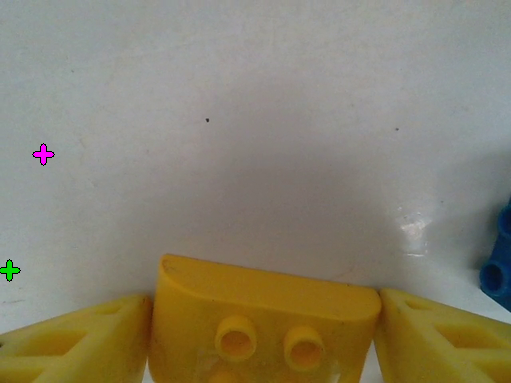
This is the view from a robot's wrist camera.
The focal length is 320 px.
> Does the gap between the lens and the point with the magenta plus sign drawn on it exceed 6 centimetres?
yes
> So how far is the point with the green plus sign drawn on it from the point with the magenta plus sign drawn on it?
3.7 centimetres
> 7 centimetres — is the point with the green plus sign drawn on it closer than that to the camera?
no
